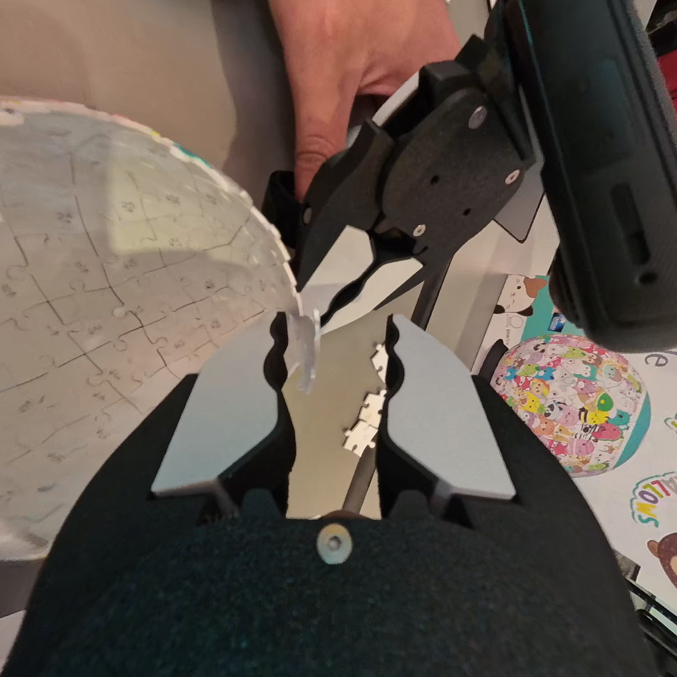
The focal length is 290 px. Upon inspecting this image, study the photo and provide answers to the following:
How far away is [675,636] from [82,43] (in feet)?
16.241

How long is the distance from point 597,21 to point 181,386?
14.2 cm

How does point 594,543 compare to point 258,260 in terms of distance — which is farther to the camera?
point 258,260

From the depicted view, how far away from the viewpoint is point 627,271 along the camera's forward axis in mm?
66

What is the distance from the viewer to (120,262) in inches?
5.65

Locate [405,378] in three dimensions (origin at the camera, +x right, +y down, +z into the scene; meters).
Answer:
(0.021, 0.012, 0.089)

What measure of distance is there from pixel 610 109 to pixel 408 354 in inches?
3.05

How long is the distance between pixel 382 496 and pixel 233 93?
1.097 ft

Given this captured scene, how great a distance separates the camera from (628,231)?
0.066 meters

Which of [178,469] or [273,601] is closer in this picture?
[273,601]

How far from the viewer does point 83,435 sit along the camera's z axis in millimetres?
128

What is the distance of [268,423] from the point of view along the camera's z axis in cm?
7.4

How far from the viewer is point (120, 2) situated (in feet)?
0.439

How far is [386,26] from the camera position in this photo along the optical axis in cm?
11.2

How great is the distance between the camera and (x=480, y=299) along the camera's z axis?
304 millimetres

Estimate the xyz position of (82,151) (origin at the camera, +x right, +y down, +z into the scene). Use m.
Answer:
(-0.084, -0.061, 0.097)

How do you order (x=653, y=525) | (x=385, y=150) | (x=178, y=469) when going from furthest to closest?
1. (x=653, y=525)
2. (x=385, y=150)
3. (x=178, y=469)

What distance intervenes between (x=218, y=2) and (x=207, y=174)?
133mm

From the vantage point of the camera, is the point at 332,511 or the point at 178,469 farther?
the point at 332,511

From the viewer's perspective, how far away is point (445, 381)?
8.9 cm

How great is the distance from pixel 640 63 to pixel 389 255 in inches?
3.69

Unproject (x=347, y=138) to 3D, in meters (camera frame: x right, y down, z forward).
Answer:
(0.004, -0.095, 0.142)

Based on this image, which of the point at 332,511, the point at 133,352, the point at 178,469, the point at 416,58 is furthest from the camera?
the point at 332,511
